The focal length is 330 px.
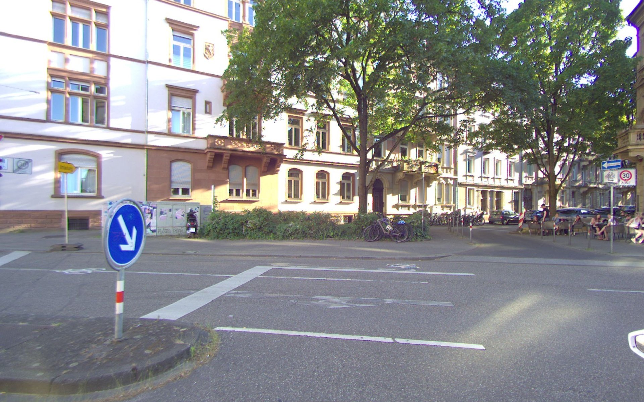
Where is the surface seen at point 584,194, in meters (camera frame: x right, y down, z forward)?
(38.77, -1.33, 49.29)

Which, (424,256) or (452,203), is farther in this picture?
(452,203)

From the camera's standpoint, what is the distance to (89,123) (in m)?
18.4

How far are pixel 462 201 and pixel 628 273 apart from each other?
91.4 feet

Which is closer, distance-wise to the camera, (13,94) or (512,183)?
(13,94)

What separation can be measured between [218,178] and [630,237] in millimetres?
22249

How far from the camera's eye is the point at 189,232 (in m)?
14.7

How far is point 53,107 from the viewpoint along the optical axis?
863 inches

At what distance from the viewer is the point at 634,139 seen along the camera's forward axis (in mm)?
17978

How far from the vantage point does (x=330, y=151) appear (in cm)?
2647

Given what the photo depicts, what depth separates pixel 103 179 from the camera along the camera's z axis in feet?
61.6

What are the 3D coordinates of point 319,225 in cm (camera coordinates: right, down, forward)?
(-24, 99, 1500)

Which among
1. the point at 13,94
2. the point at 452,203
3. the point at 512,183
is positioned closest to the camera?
the point at 13,94

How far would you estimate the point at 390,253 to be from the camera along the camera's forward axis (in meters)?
10.8

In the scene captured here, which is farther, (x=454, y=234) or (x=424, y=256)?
(x=454, y=234)

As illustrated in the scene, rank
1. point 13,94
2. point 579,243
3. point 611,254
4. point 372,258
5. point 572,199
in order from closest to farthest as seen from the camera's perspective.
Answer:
point 372,258 → point 611,254 → point 579,243 → point 13,94 → point 572,199

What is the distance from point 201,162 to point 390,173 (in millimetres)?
16256

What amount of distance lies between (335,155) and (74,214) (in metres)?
17.5

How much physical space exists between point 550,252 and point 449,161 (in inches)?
933

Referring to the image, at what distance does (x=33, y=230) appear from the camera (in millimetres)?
16427

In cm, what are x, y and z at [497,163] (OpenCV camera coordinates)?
(2012, -450, 3839)

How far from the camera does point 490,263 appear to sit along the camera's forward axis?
9.52 m

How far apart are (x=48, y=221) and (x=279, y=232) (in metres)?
12.9
